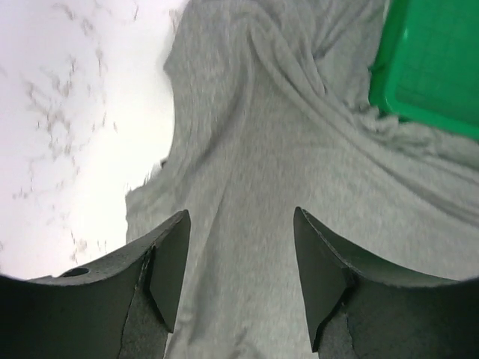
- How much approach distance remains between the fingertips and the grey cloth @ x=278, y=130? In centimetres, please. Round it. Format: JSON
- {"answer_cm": 18}
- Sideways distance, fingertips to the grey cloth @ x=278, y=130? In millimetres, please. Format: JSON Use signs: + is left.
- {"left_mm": -42}
